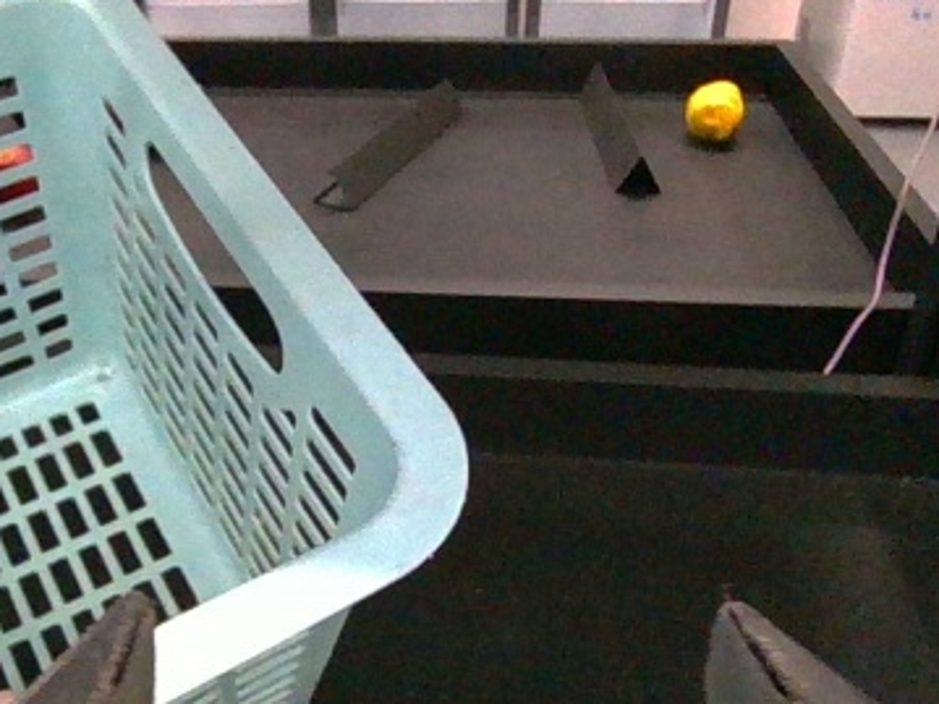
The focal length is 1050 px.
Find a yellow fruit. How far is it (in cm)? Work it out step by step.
Position in the image: (710, 111)
Edge pixels: (715, 79), (715, 147)
Apparent size = 147 - 79 = 68 px
Real size ~ 7.2 cm
Depth = focal length * real size / apparent size = 1050 * 7.2 / 68 = 111.2 cm
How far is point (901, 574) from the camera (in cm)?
65.5
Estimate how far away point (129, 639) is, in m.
0.093
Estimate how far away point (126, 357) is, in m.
0.504
